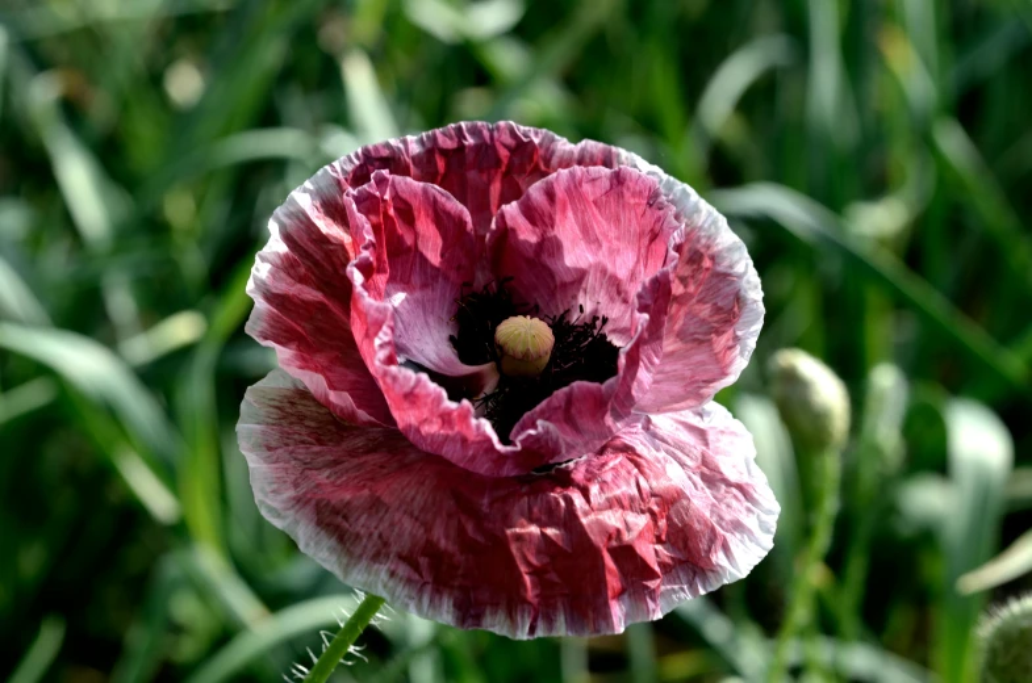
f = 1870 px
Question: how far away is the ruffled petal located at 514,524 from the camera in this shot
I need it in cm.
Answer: 23 centimetres

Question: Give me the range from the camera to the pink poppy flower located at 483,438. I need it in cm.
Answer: 22 centimetres

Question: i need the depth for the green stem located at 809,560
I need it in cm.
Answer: 30 centimetres

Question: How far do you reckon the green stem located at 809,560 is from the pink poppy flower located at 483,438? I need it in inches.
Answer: 4 inches

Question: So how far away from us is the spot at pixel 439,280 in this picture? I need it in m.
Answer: 0.26 metres

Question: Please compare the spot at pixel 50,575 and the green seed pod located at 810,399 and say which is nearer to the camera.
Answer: The green seed pod located at 810,399

